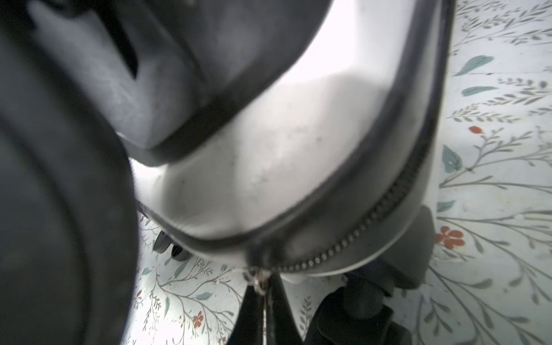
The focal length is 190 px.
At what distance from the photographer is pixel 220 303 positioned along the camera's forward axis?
21.6 centimetres

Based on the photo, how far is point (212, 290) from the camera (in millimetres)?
233

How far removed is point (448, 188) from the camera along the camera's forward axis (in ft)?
0.504

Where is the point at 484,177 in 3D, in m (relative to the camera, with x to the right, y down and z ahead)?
(0.163, 0.006, 0.145)

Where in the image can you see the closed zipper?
(373, 220)

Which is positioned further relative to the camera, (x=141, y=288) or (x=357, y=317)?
(x=141, y=288)

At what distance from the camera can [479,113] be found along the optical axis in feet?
0.563

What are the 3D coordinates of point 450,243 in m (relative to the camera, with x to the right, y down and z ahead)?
(0.128, 0.049, 0.135)

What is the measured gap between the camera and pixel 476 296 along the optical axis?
4.53 inches

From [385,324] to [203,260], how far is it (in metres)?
0.237

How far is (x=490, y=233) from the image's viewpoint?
12.7 cm

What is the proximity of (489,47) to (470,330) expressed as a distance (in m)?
0.253

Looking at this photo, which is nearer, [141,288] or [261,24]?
[261,24]

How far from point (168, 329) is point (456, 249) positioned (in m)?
0.302

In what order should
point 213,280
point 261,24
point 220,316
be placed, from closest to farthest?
1. point 261,24
2. point 220,316
3. point 213,280

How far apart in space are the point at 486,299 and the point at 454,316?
0.063ft

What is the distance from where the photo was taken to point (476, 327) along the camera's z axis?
0.358ft

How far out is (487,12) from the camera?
0.231 meters
